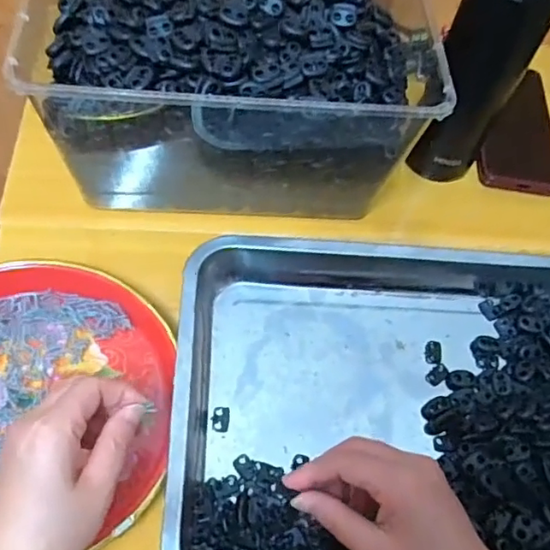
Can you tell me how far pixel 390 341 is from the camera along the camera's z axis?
47.0 centimetres

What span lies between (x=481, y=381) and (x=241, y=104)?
11.12 inches

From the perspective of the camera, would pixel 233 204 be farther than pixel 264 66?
Yes

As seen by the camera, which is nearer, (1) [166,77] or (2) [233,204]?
(1) [166,77]

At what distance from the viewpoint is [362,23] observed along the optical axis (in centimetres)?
49.2

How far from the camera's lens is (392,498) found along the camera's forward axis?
31.3 centimetres

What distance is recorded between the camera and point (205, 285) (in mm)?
453

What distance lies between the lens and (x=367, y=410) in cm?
43.7

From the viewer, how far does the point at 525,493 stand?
1.305ft

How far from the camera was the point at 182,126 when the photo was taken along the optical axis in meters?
0.42

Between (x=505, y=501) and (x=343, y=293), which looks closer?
(x=505, y=501)

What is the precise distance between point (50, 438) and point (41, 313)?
7.19 inches

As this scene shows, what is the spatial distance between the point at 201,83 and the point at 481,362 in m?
0.31

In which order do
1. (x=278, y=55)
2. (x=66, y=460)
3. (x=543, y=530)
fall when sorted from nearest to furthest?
(x=66, y=460), (x=543, y=530), (x=278, y=55)

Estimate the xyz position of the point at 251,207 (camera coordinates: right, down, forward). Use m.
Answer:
(-0.021, -0.058, 0.514)

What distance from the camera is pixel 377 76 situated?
0.47 m

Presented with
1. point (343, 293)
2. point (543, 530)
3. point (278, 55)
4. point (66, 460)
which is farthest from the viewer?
point (343, 293)

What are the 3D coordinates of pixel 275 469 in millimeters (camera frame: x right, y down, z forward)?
(0, 140, 399)

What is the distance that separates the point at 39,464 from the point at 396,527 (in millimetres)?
195

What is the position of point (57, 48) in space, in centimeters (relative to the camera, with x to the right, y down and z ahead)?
(-16.6, -17.1, 45.2)

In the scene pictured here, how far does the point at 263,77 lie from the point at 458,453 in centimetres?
30.7

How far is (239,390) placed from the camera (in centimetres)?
43.1

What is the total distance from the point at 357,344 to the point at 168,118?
0.739 ft
